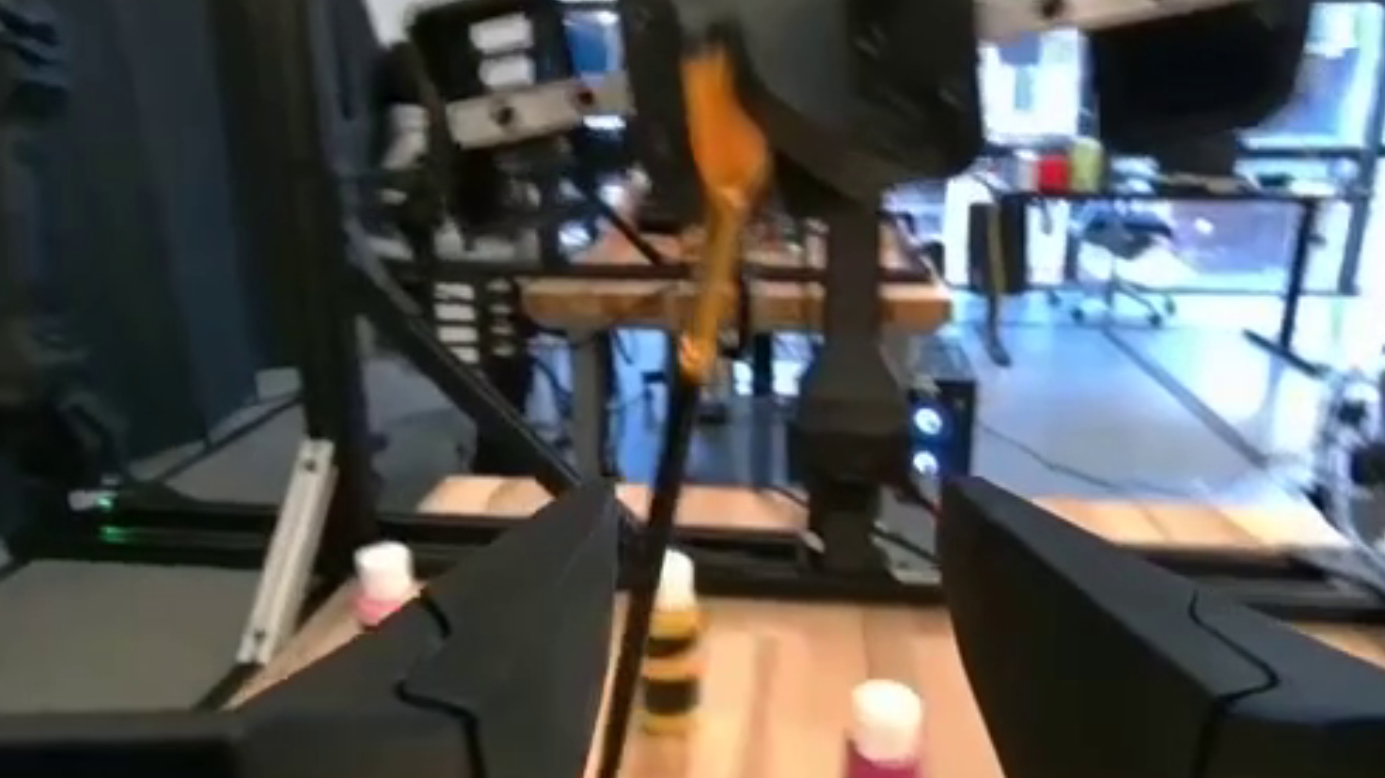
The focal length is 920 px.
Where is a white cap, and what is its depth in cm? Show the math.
Pixel: (889, 708)
Endpoints: (885, 680), (885, 762)
Size in the image = 762 - 680 = 82 px
True size ≈ 3.2 cm
Depth = focal length · true size / size in the image = 920 · 3.2 / 82 = 35.9 cm
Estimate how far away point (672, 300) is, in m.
1.633
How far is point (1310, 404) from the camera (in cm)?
342.9
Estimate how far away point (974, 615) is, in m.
0.096
